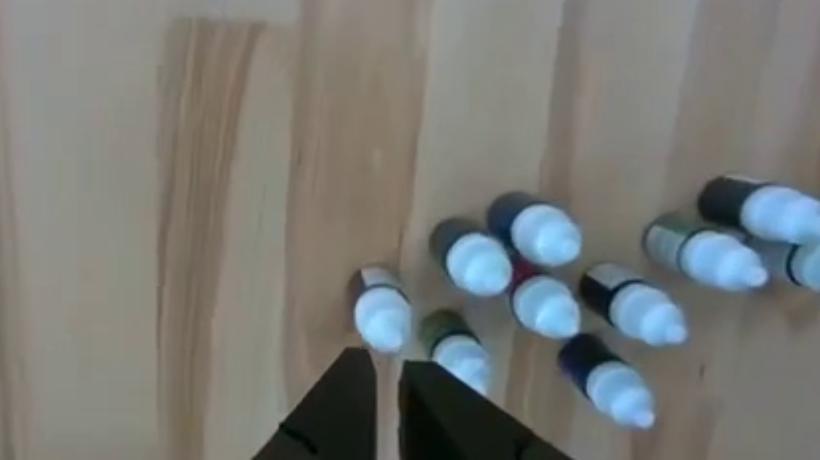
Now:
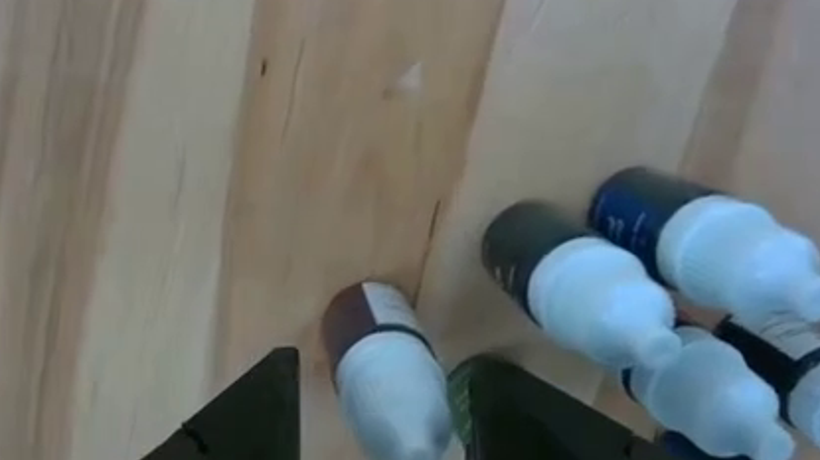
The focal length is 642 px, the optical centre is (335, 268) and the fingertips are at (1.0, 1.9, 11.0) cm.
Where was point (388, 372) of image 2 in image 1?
[379, 308]
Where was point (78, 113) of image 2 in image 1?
[204, 198]
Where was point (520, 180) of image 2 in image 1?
[445, 206]
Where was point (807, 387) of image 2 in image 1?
[614, 303]
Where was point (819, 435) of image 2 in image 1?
[623, 327]
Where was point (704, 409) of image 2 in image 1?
[540, 319]
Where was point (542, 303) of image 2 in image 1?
[453, 270]
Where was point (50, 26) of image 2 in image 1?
[189, 157]
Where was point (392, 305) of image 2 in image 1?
[378, 276]
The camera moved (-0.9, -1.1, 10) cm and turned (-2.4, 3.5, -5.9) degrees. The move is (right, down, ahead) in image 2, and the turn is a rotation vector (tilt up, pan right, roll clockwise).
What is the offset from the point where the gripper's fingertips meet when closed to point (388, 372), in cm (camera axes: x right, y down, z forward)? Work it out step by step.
Same point in image 1: (379, 308)
Lens distortion: small
With the camera's turn undone = (379, 308) rotated by (2.4, -3.5, 5.9) degrees = (337, 283)
Disparity in y = 283 - 372 = -89 px
Pixels from centre = 283 - 268 = 15 px
Depth = (focal length * move down - pixels from centre * move ahead) / disparity = (642 * (-1.1) - 15 * 10) / (-89) = (-706.2 - 150) / (-89) = -856.2 / (-89) = 9.6 cm
Right of the camera = (x - centre x) * depth / focal length = (388 - 335) * 9.6 / 642 = 0.8 cm
Down from the camera = (y - centre y) * depth / focal length = (372 - 268) * 9.6 / 642 = 1.6 cm
Offset = (right, down, depth) - fingertips = (0.8, 1.6, 9.6) - (1.0, 1.9, 11.0) = (-0.2, -0.3, -1.4) cm
Would the fingertips close on that exact spot? yes
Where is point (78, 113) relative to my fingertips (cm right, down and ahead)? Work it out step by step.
Same point in image 1: (204, 198)
Lens distortion: small
With the camera's turn undone = (204, 198) rotated by (2.4, -3.5, 5.9) degrees = (171, 154)
Disparity in x = 171 - 78 = 93 px
Pixels from centre = 171 - 335 = -164 px
Depth = (focal length * move right - pixels from centre * move ahead) / disparity = (642 * (-0.9) - (-164) * 10) / 93 = (-577.8 - (-1640)) / 93 = 1062.2 / 93 = 11.4 cm
Right of the camera = (x - centre x) * depth / focal length = (78 - 335) * 11.4 / 642 = -4.6 cm
Down from the camera = (y - centre y) * depth / focal length = (113 - 268) * 11.4 / 642 = -2.8 cm
Offset = (right, down, depth) - fingertips = (-4.6, -2.8, 11.4) - (1.0, 1.9, 11.0) = (-5.6, -4.7, 0.4) cm
Would the fingertips close on that exact spot? no
